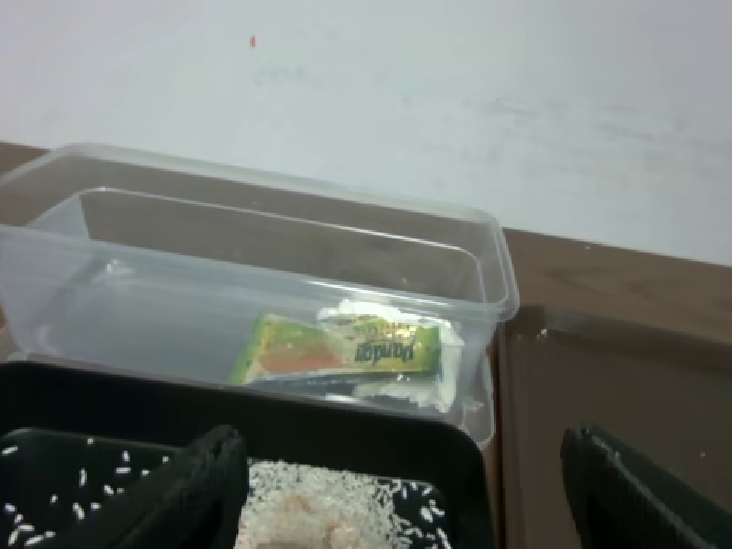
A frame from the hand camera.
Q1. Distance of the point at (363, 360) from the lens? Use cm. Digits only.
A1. 31.3

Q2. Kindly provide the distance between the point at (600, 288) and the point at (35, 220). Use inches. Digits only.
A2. 19.4

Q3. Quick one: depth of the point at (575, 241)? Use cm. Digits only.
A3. 60.1

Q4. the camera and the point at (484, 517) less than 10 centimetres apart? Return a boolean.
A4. False

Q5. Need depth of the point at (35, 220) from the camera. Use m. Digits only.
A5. 0.333

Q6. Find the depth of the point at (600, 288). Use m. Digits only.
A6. 0.505

